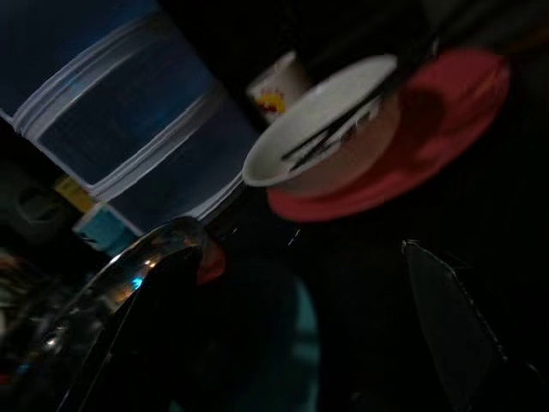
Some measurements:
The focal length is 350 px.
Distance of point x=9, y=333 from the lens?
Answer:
49.4 cm
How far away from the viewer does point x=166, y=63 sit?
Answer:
42.4 cm
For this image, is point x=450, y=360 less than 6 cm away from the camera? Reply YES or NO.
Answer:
NO
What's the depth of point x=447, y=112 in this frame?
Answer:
24.0 cm
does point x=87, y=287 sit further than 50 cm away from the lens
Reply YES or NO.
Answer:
NO
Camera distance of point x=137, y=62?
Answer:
38.0 cm
